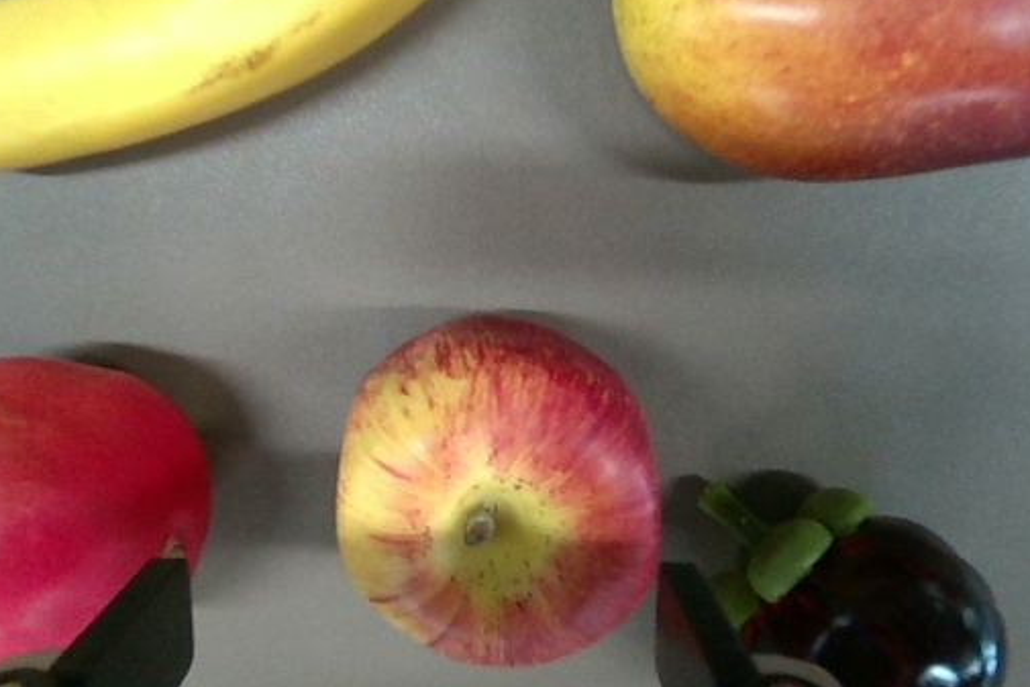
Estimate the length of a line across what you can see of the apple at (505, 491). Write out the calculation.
Physical size ≈ 6.2 cm
Edges: (337, 491), (657, 491)
Size in the image = 657 - 337 = 320 px
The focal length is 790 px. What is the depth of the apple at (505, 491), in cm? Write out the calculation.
Distance from the camera = focal length * physical size / size in the image = 790 * 6.2 / 320 = 15.3 cm
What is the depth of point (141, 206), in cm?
20.7
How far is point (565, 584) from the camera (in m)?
0.152
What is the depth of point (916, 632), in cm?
16.7
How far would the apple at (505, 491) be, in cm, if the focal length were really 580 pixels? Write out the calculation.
Distance from the camera = focal length * physical size / size in the image = 580 * 6.2 / 320 = 11.2 cm
